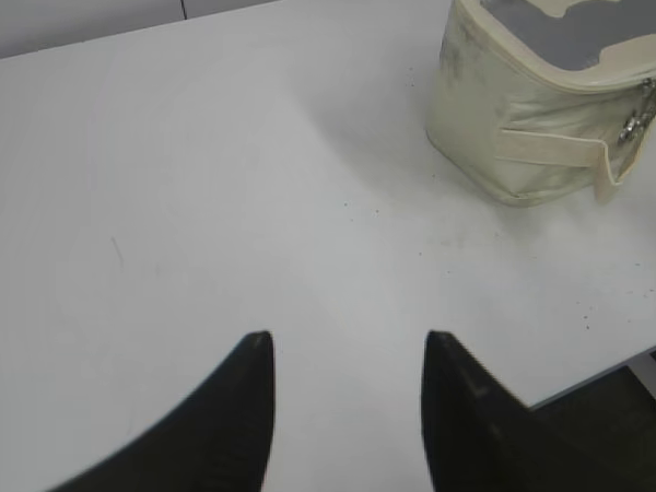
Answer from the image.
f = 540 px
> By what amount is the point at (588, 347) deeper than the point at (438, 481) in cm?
Depth difference is 27.8 centimetres.
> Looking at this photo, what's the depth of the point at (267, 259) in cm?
Depth: 42.9 centimetres.
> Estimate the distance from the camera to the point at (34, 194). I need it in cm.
Looks like 47.1 centimetres.
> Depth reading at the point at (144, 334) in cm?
39.0 centimetres from the camera.
